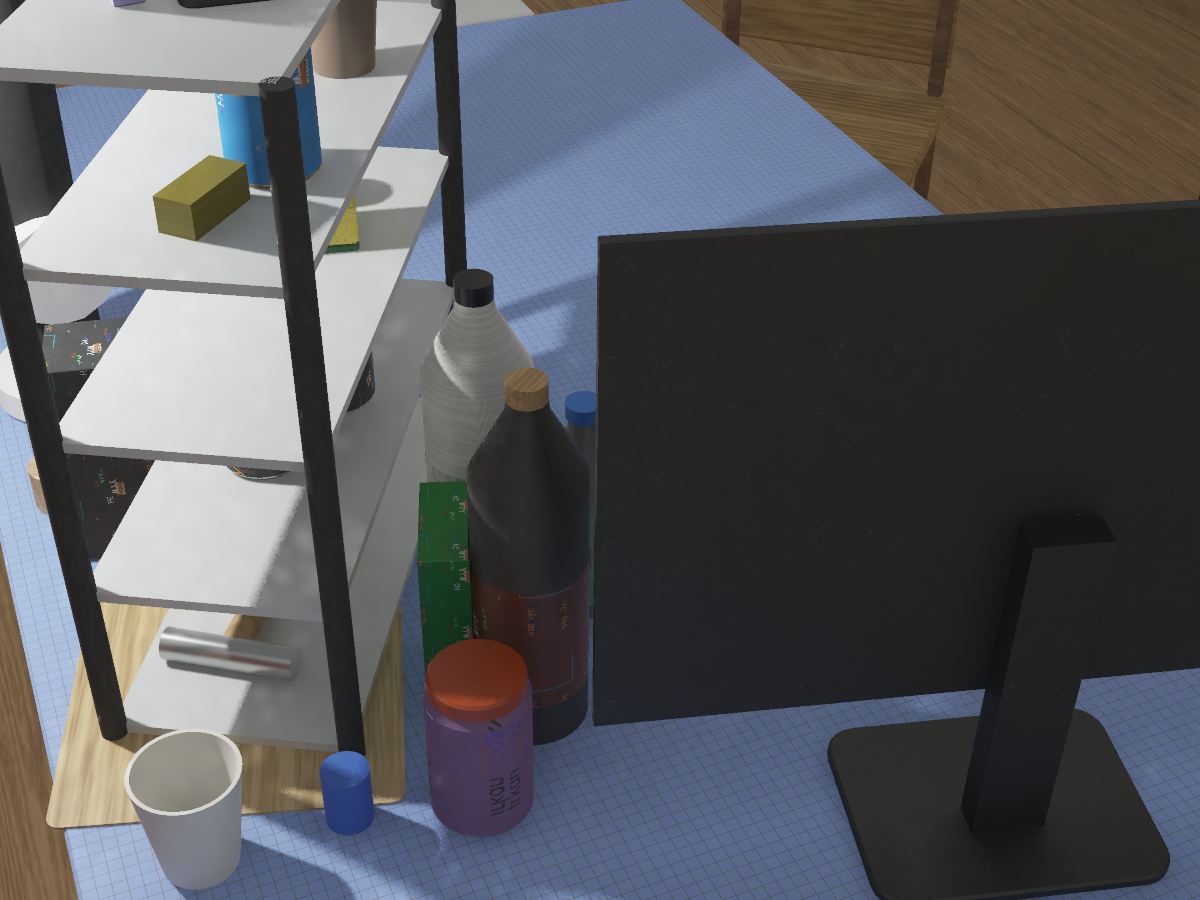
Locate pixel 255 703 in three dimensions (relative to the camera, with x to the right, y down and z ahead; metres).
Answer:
(-0.269, 0.198, 1.294)

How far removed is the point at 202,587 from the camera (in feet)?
3.937

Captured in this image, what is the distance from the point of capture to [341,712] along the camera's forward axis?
1223mm

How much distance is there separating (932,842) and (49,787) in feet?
4.710

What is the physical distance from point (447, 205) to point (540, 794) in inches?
21.57

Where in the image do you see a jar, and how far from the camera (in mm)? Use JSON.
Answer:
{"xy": [479, 737], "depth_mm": 1135}

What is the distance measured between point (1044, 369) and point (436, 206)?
3.644 feet

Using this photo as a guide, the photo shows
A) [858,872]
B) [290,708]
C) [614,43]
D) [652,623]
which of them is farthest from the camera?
[614,43]

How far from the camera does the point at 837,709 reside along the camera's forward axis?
1310 millimetres

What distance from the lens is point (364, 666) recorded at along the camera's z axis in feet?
4.358

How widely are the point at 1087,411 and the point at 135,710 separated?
74.9 centimetres

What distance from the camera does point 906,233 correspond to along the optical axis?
0.916 meters

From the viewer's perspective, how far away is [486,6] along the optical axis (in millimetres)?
3742

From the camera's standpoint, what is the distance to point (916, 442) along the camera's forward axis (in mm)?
1006

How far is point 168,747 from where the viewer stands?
1.160 m

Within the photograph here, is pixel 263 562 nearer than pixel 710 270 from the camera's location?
No

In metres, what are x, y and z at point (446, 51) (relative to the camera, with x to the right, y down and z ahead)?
(-0.130, -0.337, 1.400)

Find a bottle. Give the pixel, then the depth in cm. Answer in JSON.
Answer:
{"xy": [533, 550], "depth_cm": 115.9}

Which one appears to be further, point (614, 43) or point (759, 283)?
point (614, 43)
